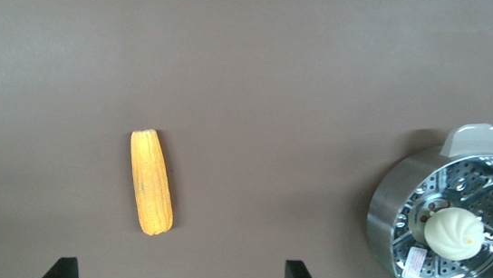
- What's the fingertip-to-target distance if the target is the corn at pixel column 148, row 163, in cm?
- That's about 34.1 cm.
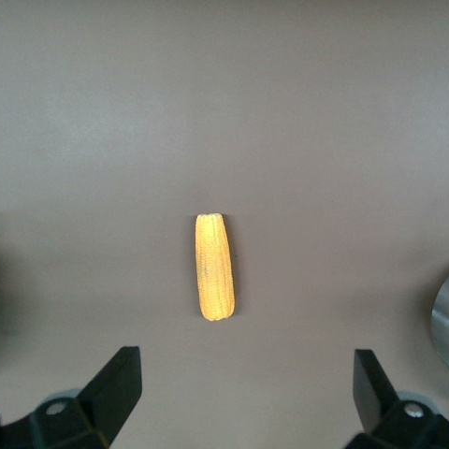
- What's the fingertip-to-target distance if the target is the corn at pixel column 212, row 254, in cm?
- That's about 34.8 cm.
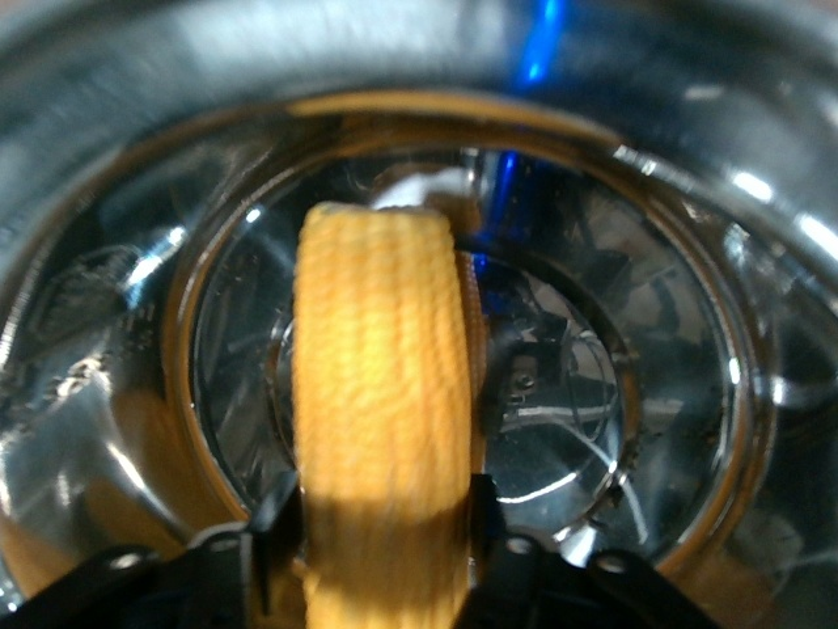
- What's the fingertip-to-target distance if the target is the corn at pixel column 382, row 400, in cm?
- That's about 4.9 cm.
